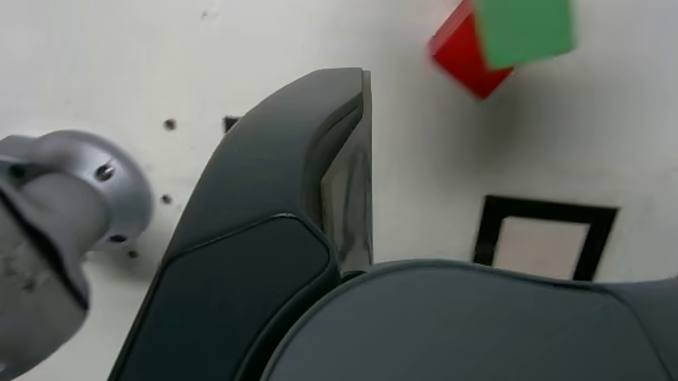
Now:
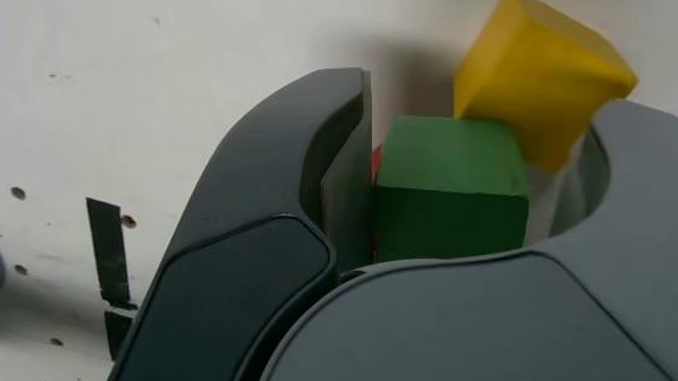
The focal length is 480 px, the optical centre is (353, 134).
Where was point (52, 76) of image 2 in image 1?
[204, 13]
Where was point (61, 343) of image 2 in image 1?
hidden
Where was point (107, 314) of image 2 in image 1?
hidden
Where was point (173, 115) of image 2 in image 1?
[294, 26]
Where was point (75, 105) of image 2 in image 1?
[220, 34]
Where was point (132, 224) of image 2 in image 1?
hidden
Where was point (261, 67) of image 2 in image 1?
out of view
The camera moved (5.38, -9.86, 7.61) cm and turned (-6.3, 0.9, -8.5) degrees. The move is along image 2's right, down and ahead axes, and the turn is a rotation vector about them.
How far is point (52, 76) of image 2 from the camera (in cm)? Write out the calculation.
Match in image 1: (204, 13)
Lens distortion: small
Corrected for the turn = (204, 13) rotated by (6.3, -0.9, 8.5) degrees = (214, -68)
Parallax in x = 214 - 52 = 162 px
Pixels from centre = 214 - 353 = -139 px
Depth = (focal length * move right - pixels from centre * move ahead) / parallax = (480 * 5.38 - (-139) * 7.61) / 162 = (2582.4 - (-1057.79)) / 162 = 3640.19 / 162 = 22.5 cm
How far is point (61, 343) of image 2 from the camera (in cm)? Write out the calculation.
Match in image 1: hidden, so can't triangulate
Depth ~ 34.2 cm
